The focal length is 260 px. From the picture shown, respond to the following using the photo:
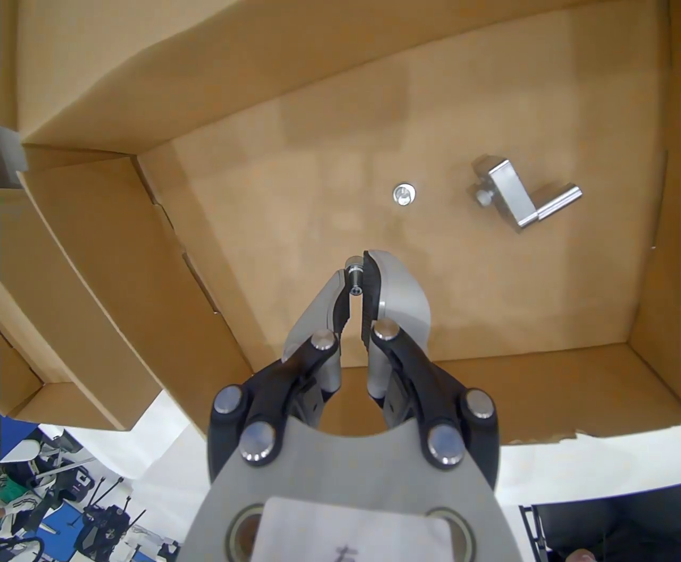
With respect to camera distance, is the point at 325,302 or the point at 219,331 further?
the point at 219,331

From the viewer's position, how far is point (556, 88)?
0.118 meters

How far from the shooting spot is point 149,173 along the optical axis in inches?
6.45

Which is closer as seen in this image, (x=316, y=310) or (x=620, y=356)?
(x=316, y=310)

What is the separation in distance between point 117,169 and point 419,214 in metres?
0.188

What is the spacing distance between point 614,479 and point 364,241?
37.5 centimetres

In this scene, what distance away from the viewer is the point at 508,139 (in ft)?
0.427

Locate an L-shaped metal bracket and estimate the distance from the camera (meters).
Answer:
(518, 194), 0.120 meters

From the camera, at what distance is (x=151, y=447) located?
368 millimetres

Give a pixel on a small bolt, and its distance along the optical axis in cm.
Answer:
(354, 278), 12.3 cm

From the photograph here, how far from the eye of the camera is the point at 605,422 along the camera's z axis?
133 millimetres

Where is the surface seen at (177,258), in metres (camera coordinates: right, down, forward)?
(-0.126, -0.005, 0.179)

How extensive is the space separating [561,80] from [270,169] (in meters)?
0.156

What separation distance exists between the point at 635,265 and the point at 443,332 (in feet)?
0.391

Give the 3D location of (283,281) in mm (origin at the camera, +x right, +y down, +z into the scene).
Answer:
(-48, 11, 185)

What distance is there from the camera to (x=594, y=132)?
12.3 centimetres

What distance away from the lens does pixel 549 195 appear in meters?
0.138

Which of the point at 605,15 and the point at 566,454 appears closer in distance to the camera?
the point at 605,15

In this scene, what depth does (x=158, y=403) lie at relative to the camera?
0.304 metres
